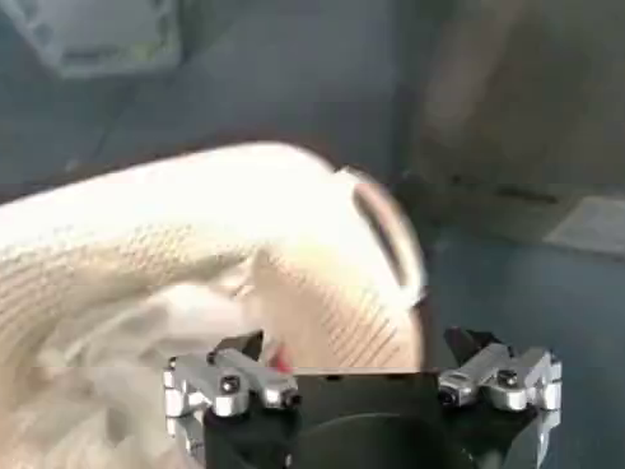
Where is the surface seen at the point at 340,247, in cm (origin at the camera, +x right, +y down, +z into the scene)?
(2.8, 1.3, 41.7)

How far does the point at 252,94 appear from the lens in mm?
766

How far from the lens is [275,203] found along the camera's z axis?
18.32 inches

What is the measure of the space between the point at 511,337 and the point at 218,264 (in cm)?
38.3

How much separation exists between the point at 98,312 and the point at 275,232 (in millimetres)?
208

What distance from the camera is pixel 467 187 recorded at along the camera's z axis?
1.791ft

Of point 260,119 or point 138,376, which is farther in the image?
point 260,119

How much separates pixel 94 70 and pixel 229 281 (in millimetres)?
550

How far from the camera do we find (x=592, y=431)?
1.529 ft

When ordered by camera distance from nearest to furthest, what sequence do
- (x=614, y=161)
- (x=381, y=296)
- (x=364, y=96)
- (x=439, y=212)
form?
(x=381, y=296) < (x=614, y=161) < (x=439, y=212) < (x=364, y=96)

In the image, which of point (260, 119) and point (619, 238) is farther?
point (260, 119)

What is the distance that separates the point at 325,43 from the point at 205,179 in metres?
0.563

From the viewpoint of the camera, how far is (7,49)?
79.8 centimetres

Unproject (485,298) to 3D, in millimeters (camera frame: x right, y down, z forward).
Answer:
(236, 87, 557)

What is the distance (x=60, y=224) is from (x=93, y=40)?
0.496 metres

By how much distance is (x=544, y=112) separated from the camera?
0.428 m

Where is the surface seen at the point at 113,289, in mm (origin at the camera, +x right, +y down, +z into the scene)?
(-220, 62, 481)

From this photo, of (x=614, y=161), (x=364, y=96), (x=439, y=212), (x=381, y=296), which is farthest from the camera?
(x=364, y=96)

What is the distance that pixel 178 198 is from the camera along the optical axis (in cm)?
44.3

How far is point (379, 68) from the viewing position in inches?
32.79

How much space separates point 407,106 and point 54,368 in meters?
0.667

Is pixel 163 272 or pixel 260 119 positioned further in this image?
pixel 260 119

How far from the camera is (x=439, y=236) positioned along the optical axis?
611 millimetres
